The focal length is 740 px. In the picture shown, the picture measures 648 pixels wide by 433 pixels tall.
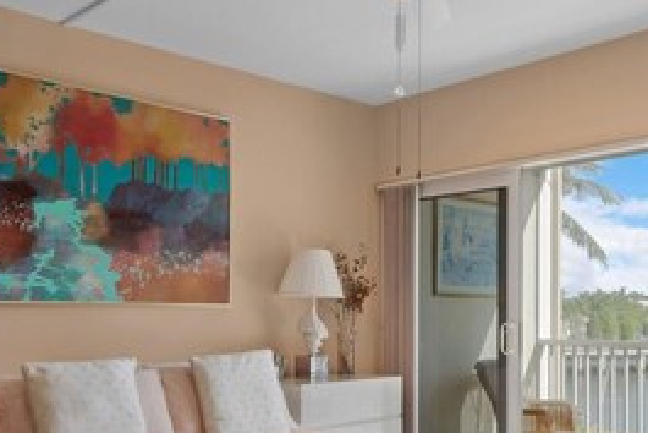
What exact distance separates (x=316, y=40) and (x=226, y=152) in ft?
2.84

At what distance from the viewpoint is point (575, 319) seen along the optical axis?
19.7ft

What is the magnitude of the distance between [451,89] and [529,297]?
1.55m

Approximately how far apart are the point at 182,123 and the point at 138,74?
0.33 meters

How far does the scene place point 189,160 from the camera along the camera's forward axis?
4338 millimetres

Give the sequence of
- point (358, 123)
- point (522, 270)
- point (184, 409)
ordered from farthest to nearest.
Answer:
point (358, 123), point (522, 270), point (184, 409)

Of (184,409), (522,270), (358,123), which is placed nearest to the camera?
(184,409)

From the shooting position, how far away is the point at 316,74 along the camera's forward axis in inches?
185

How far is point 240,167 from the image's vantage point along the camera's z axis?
15.1ft

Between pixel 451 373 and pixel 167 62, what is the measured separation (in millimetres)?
2547

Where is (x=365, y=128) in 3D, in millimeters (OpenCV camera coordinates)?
(316, -599, 5342)

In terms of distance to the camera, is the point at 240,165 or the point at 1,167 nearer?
the point at 1,167

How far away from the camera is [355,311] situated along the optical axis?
16.3ft

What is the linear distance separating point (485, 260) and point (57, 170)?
2.51 meters

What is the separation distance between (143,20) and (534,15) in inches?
75.9

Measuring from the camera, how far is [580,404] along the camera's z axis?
213 inches

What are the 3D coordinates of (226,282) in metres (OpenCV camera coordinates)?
(-0.56, 0.40, 4.40)

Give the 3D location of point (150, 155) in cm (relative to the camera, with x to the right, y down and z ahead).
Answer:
(-92, -31, 419)

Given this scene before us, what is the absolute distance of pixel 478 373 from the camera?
4.60 metres

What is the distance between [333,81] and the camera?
4.85 meters

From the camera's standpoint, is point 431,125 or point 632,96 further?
point 431,125

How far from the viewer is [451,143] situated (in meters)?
4.80
